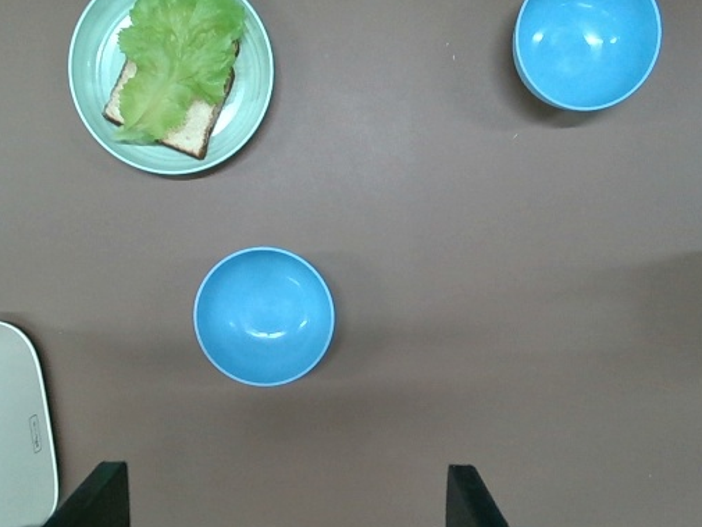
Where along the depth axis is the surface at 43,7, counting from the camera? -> About 530 mm.
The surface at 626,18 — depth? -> About 536 mm.
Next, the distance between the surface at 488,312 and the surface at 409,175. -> About 166 mm.
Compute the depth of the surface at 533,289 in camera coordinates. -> About 577 mm.
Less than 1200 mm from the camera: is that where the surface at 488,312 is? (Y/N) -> Y.
